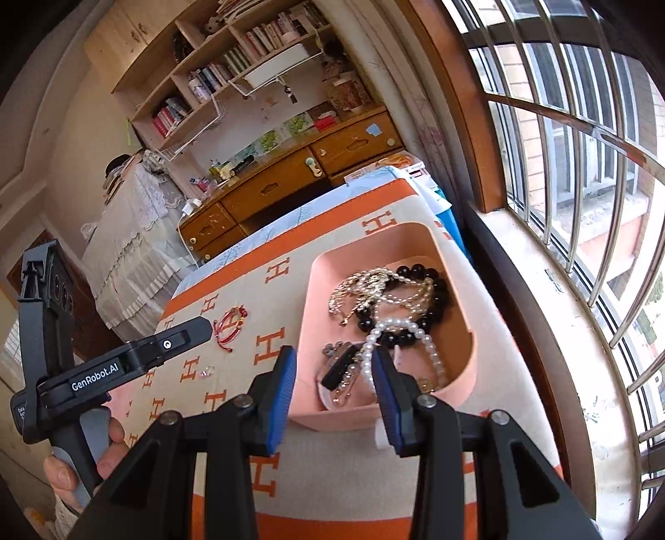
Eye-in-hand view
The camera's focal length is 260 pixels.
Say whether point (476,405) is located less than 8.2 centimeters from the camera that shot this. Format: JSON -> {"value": false}
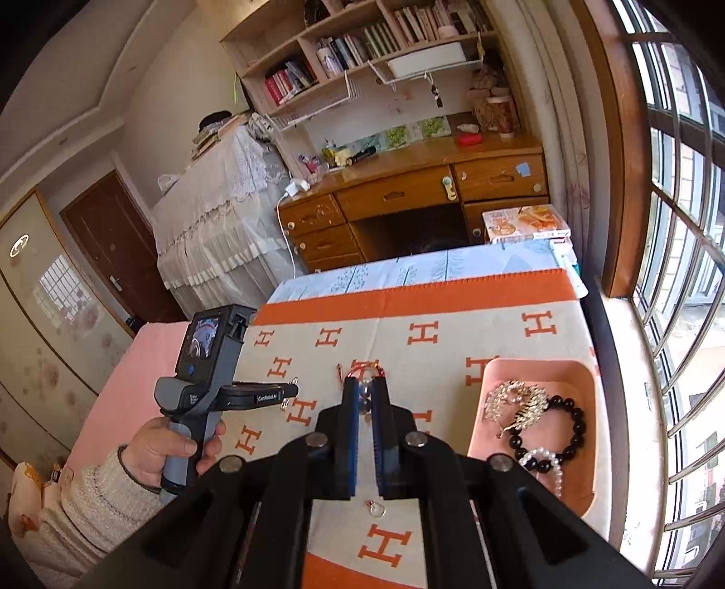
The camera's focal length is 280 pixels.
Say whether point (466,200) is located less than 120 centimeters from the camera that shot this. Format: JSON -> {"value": true}
